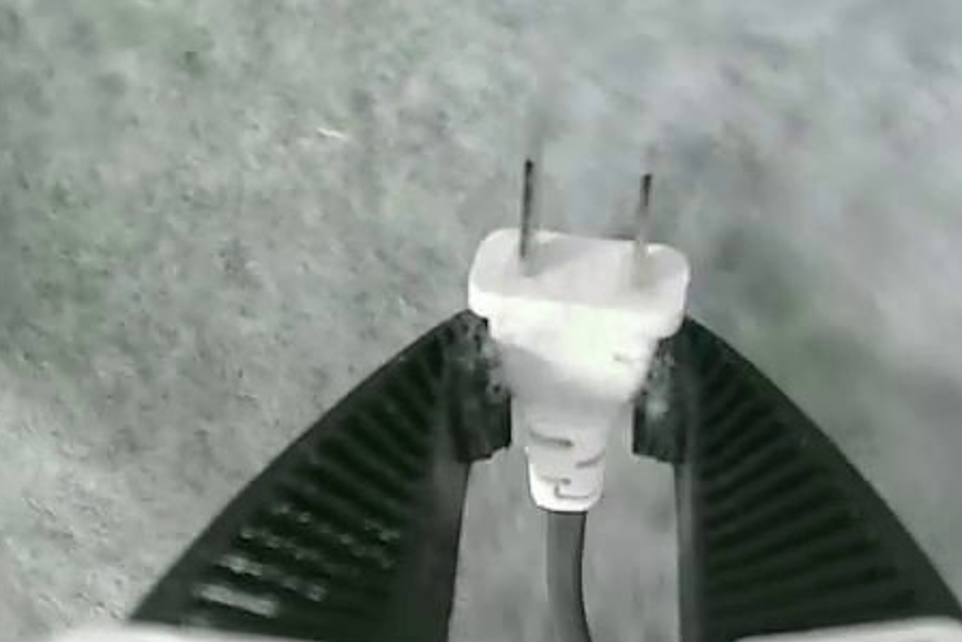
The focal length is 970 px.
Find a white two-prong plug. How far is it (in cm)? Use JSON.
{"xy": [578, 308], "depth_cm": 12.1}
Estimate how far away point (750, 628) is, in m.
0.084
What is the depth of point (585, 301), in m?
0.121
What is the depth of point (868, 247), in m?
0.134
